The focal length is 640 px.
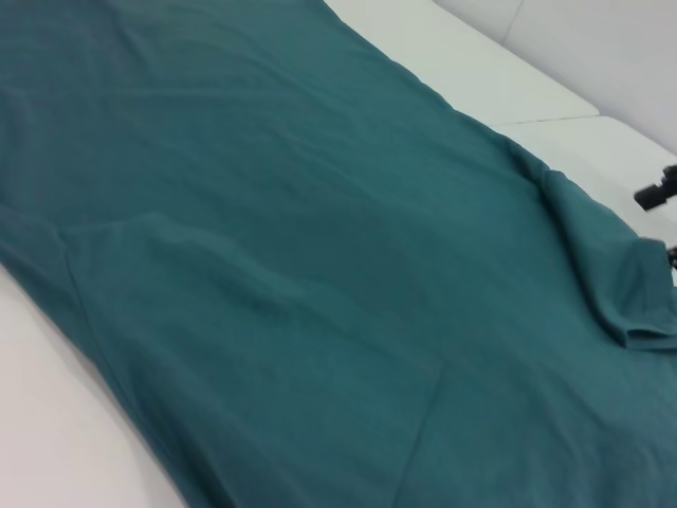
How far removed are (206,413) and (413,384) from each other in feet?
0.374

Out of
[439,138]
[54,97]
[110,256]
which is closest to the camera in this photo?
[110,256]

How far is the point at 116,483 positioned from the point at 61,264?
0.401ft

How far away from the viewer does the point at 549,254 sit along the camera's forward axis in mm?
502

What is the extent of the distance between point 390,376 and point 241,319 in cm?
8.4

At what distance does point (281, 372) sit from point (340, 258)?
112 millimetres

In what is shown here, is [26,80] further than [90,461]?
Yes

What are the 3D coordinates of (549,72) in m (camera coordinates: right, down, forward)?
(0.314, -0.267, 0.937)

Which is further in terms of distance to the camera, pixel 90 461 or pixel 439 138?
pixel 439 138

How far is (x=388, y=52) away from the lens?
0.771m

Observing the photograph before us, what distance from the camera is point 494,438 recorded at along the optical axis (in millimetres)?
328

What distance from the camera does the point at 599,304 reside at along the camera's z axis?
0.463 meters

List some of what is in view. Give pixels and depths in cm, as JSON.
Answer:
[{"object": "shirt", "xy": [263, 213], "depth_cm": 41.9}]

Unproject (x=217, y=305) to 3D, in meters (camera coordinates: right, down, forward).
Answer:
(-0.059, 0.025, 0.336)

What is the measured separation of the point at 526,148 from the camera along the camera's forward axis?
0.631 meters

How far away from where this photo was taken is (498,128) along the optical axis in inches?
27.19

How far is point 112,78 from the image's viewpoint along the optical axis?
1.617 ft

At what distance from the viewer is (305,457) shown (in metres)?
0.280
